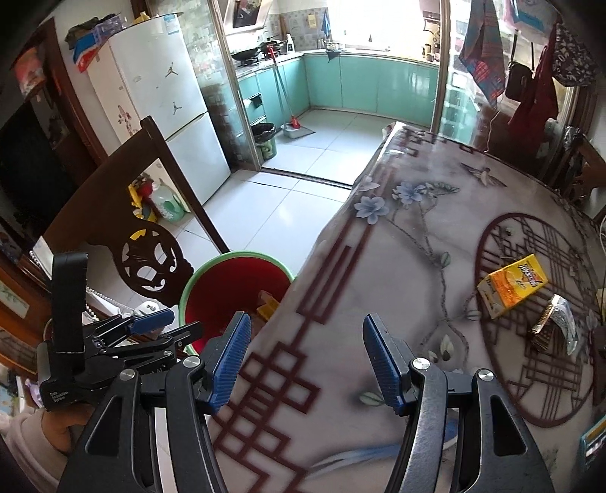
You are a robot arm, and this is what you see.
point (488,329) depth	0.8ft.
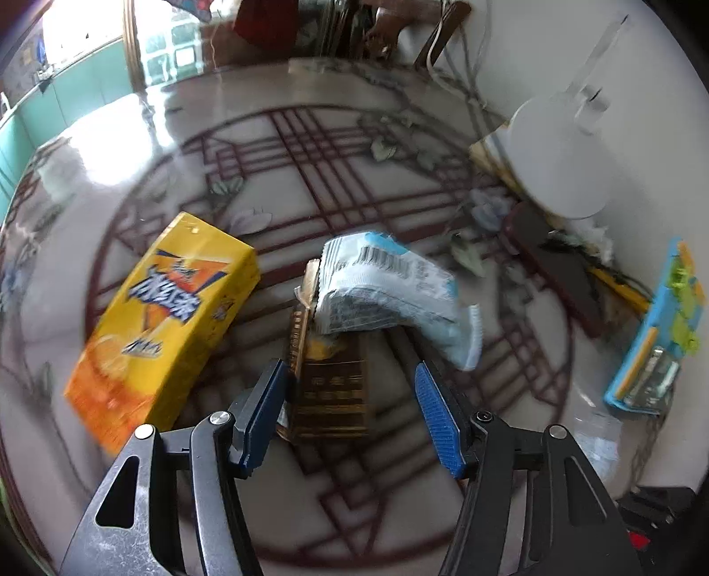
point (410,87) depth	1.2ft.
